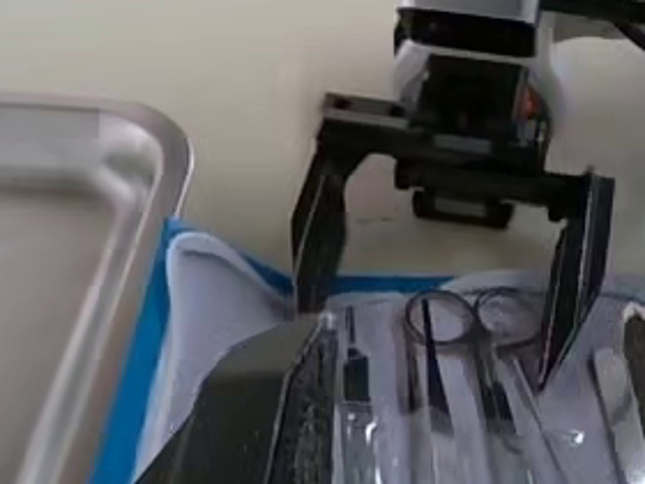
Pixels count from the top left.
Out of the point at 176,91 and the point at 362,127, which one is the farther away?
point at 176,91
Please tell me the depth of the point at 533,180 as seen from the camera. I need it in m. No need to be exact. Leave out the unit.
0.31
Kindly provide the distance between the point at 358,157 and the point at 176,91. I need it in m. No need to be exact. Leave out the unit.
0.12
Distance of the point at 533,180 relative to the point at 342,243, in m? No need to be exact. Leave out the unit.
0.07
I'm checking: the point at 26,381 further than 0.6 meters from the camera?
no
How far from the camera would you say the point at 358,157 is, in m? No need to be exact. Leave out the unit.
0.30
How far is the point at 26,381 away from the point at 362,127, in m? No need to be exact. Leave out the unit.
0.13
